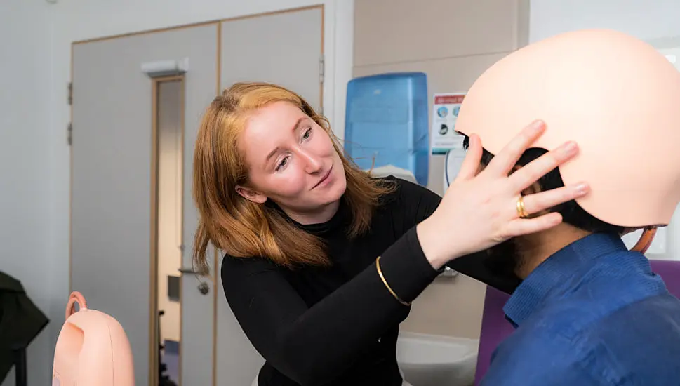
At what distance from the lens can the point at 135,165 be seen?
2715 mm

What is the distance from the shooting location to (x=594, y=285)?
0.65 metres

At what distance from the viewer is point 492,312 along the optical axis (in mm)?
1254

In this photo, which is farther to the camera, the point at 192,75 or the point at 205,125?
the point at 192,75

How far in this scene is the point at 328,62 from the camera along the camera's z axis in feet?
7.28

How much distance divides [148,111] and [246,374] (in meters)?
1.41

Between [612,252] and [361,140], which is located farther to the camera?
[361,140]

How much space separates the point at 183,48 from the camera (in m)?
2.56

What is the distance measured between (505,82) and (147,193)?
233 centimetres

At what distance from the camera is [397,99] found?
198 cm

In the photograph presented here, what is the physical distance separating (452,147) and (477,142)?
125 centimetres

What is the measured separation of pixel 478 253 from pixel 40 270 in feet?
9.16

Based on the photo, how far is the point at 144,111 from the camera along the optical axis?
2.68 meters

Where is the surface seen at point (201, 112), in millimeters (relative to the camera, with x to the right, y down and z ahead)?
(-665, -387, 2490)

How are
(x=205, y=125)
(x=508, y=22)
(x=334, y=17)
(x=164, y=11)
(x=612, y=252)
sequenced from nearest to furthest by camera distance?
(x=612, y=252)
(x=205, y=125)
(x=508, y=22)
(x=334, y=17)
(x=164, y=11)

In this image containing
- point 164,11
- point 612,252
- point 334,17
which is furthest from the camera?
point 164,11

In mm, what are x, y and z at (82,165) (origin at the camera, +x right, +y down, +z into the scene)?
(-1433, -150, 2881)

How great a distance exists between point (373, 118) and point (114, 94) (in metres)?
1.55

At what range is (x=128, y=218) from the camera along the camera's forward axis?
274 cm

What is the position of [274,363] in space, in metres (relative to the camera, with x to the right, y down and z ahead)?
(-0.11, 0.28, 0.85)

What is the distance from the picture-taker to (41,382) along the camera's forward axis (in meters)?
2.96

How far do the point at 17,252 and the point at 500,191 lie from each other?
116 inches

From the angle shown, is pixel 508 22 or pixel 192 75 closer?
pixel 508 22
